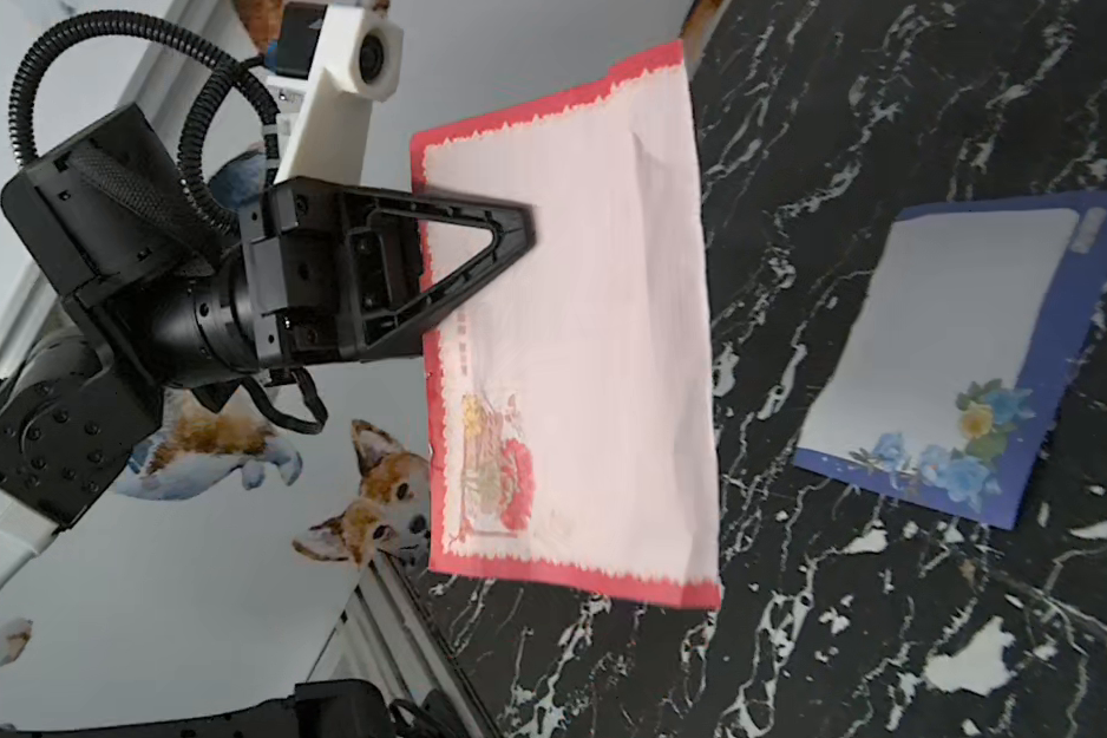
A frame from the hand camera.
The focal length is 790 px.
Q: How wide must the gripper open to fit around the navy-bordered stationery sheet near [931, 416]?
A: Width-wise, the navy-bordered stationery sheet near [931, 416] comes in at 11.7cm.
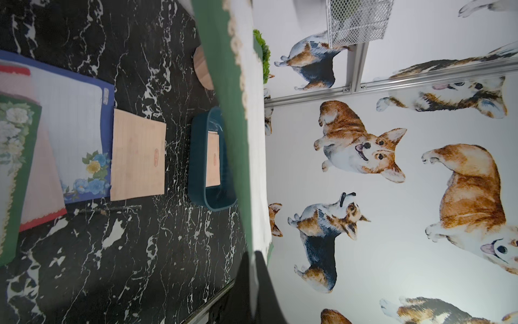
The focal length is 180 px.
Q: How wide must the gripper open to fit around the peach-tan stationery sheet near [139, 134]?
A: Width-wise, the peach-tan stationery sheet near [139, 134] comes in at 9.3cm.
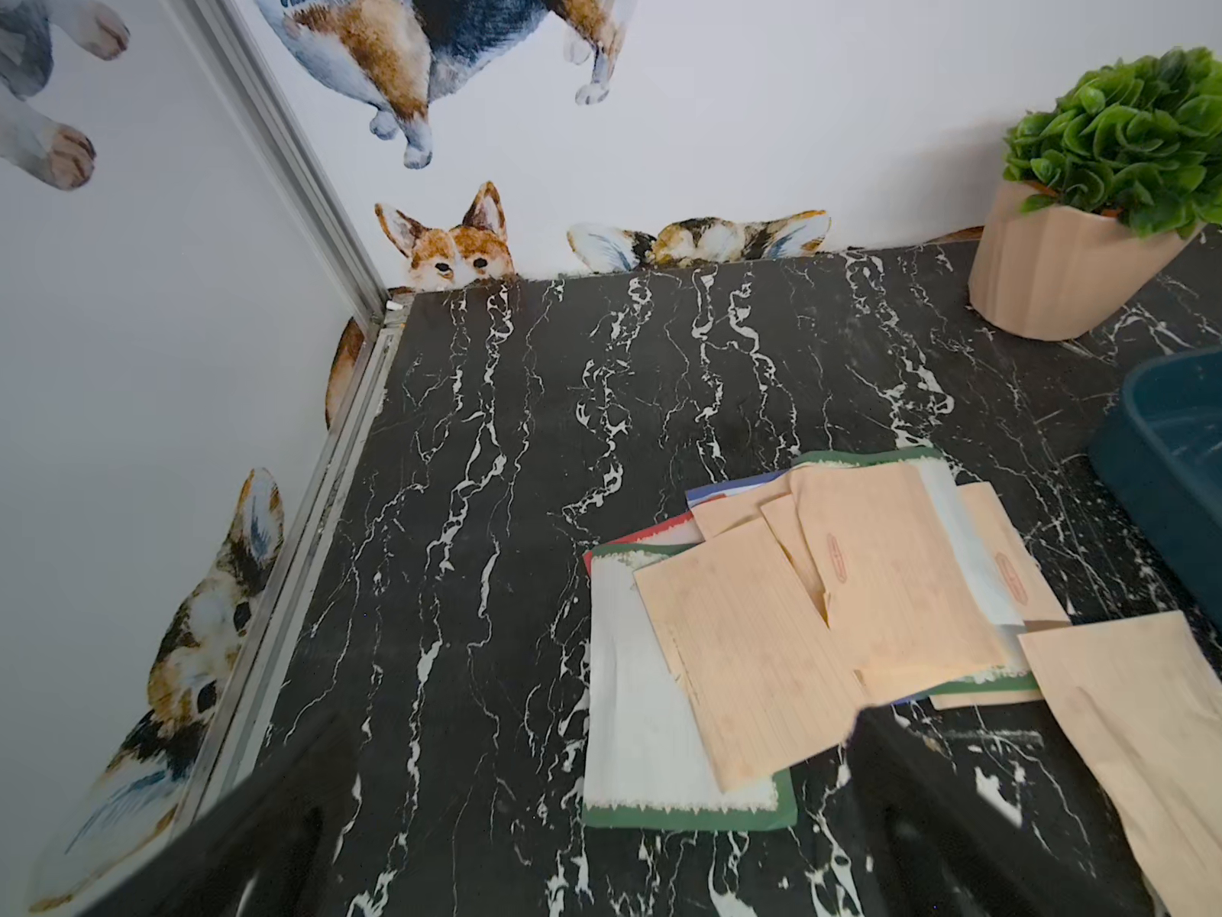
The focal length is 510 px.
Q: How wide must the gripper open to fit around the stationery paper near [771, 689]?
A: Width-wise, the stationery paper near [771, 689] comes in at 9.8cm.
